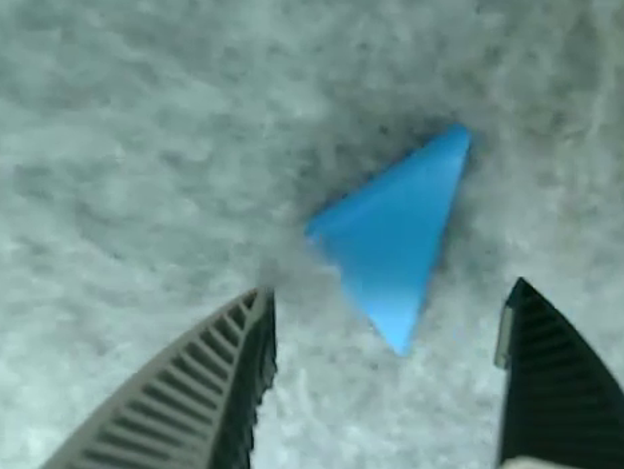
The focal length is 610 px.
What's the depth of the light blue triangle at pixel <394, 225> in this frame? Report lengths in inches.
about 4.6 inches

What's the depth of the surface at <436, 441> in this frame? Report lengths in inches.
about 5.9 inches

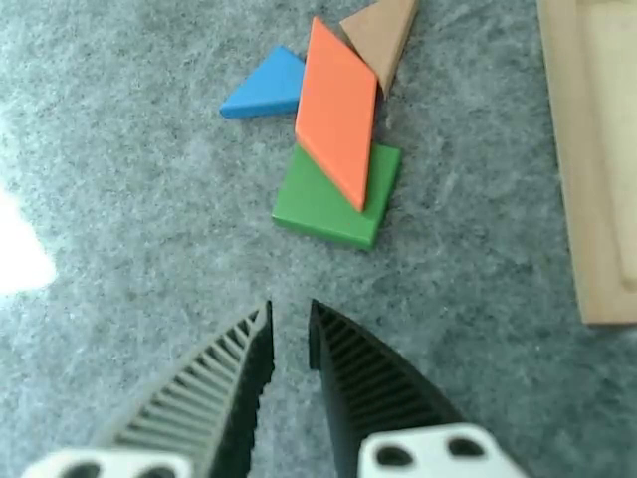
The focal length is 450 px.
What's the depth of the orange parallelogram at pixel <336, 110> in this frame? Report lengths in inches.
about 5.7 inches

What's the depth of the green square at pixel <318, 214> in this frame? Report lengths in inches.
about 5.5 inches

